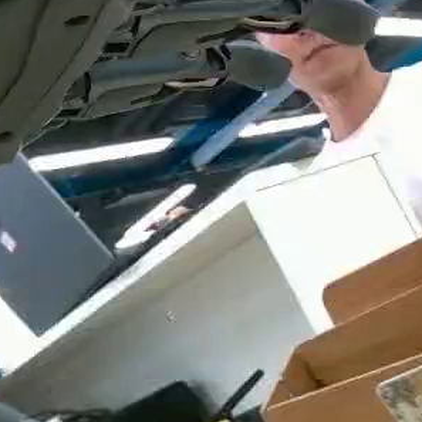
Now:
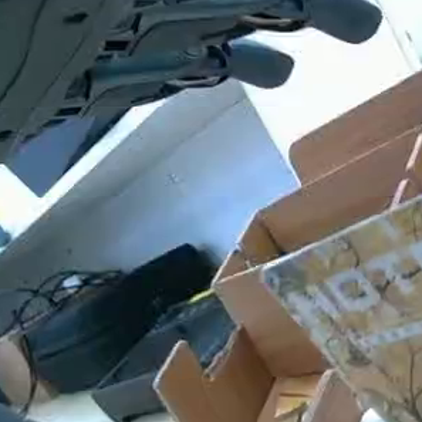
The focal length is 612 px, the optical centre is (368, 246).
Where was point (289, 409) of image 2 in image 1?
out of view
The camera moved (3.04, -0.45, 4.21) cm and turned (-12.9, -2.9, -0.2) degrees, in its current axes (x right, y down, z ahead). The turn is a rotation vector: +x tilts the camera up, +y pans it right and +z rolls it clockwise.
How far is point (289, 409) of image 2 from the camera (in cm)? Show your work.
In image 1: out of view, so can't triangulate
Depth by eye ≈ 24.6 cm
